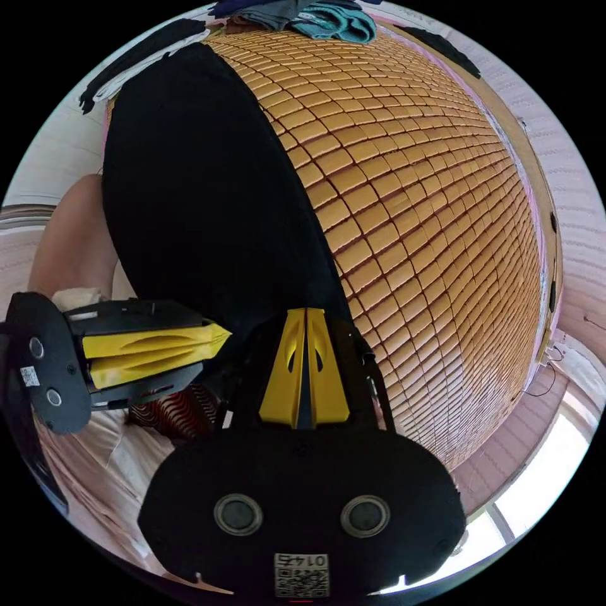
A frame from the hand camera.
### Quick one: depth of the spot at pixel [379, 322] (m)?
0.209

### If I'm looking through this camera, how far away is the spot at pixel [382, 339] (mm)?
216

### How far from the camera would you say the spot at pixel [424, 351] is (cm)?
23.4

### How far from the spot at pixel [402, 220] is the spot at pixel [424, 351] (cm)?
19.3

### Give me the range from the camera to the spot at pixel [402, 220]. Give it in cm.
18.1

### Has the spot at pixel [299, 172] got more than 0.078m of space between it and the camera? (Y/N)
Y

